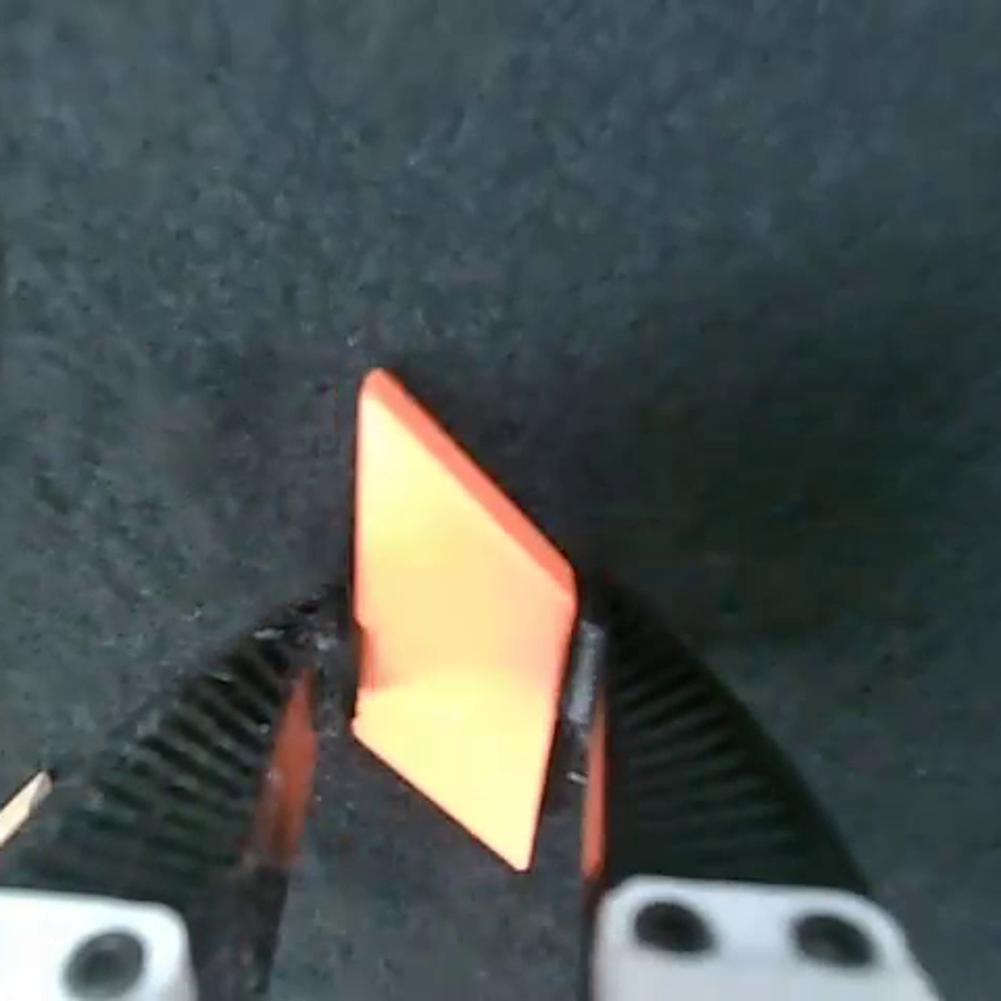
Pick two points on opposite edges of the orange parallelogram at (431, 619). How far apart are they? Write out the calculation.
Physical size ~ 2.8 cm
Edge pixels: (356, 619), (571, 621)
Apparent size = sqrt((571 - 356)**2 + (621 - 619)**2) = 215 px
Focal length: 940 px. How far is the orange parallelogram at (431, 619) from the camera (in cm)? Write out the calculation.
Depth = focal length * physical size / apparent size = 940 * 2.8 / 215 = 12.2 cm
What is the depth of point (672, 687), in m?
0.106
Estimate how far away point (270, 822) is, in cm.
9.4
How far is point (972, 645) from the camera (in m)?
0.130
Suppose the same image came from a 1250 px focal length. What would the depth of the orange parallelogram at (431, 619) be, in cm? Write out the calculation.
Depth = focal length * physical size / apparent size = 1250 * 2.8 / 215 = 16.3 cm
